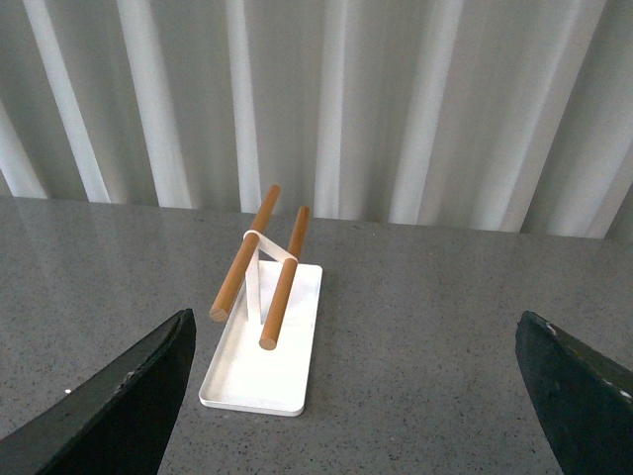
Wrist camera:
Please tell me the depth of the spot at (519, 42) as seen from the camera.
56.6 cm.
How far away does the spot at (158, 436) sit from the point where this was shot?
8.2 cm.
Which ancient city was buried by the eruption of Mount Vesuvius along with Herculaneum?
Pompeii was buried along with Herculaneum in 79 AD.
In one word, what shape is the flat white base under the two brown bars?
Rectangular
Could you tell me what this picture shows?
A white stand holding two slanted brown bars sits on a dark speckled surface in front of a pale grey curtain, with two dark gripper fingers at the lower left and right edges.
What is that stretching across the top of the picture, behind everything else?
It is a pale grey curtain with vertical folds.
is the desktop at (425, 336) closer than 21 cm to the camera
No.
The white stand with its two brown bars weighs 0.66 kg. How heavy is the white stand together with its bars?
It weighs 0.66 kg.
